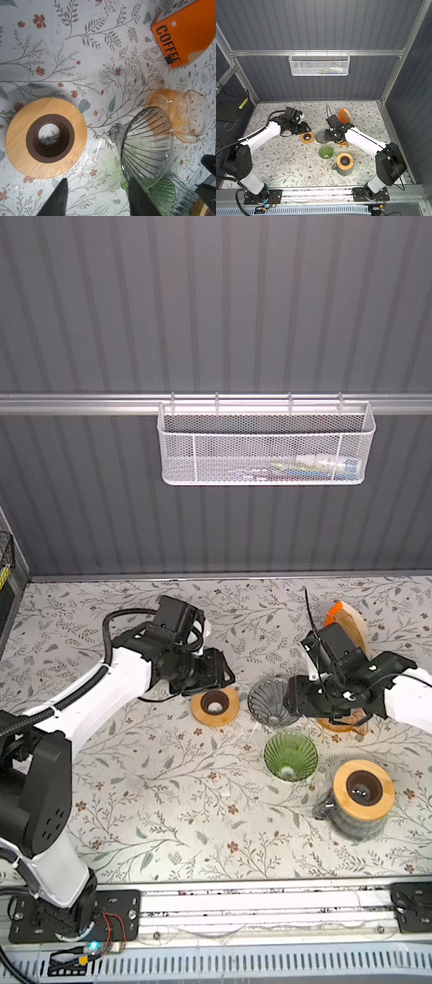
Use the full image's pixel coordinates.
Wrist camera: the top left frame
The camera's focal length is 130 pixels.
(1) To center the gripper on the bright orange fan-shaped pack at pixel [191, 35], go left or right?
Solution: right
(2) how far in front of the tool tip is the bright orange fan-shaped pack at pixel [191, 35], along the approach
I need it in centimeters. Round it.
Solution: roughly 21 cm
